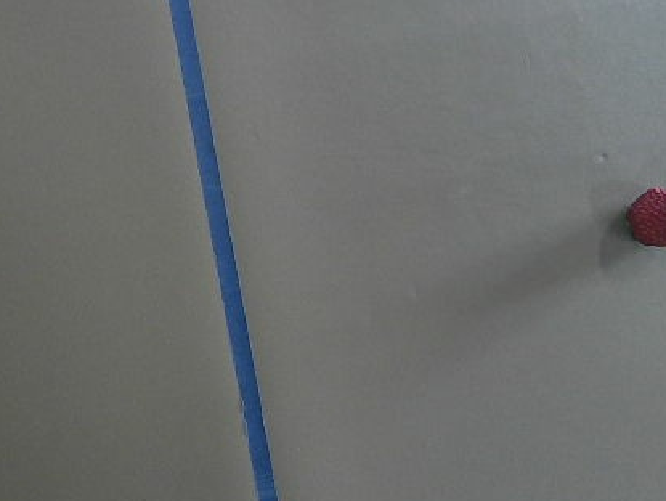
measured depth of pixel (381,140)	15.0 inches
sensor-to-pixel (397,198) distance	15.1 inches
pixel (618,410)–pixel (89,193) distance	11.8 inches
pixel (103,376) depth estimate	14.5 inches
